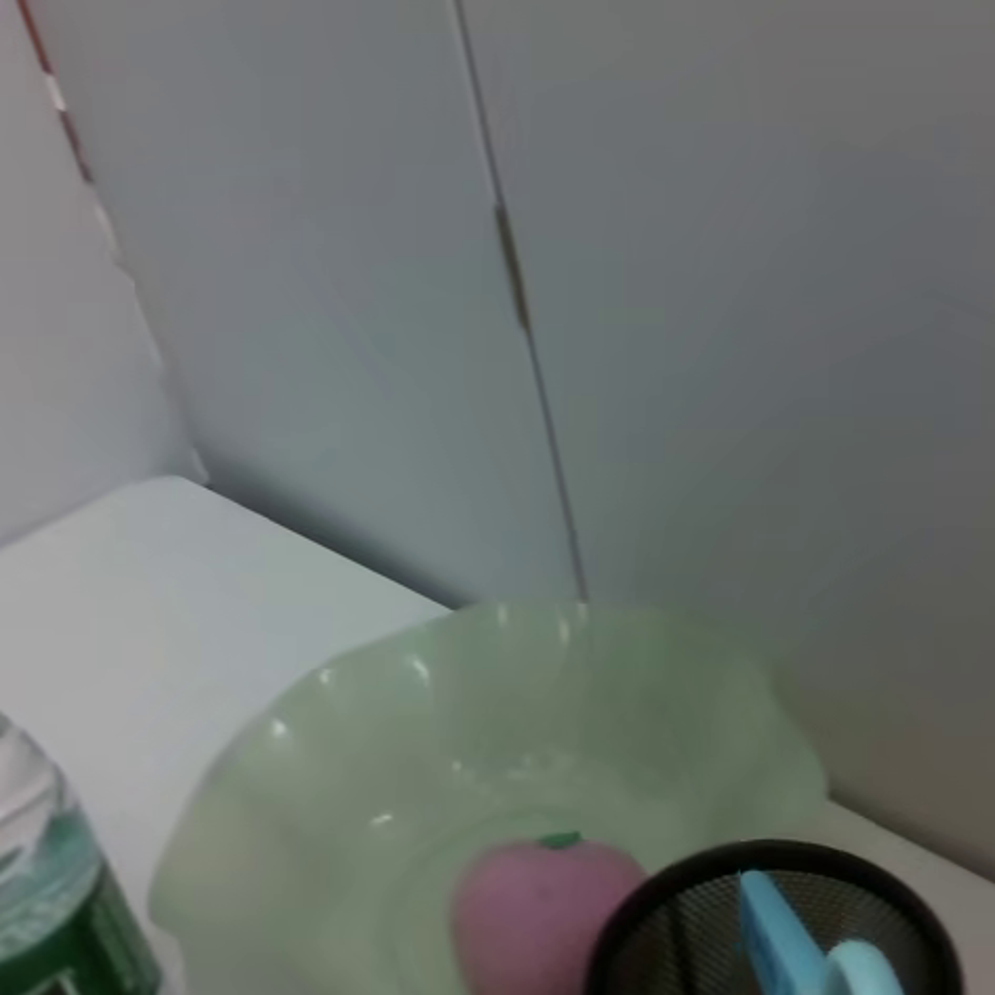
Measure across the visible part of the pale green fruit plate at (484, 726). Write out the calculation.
Physical size ≈ 20.9 cm
Opposite edges: (183, 953), (733, 648)
Apparent size = √((733 − 183)² + (953 − 648)²) = 629 px
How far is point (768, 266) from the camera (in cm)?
36.0
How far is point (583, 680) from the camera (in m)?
0.49
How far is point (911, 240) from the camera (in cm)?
32.1
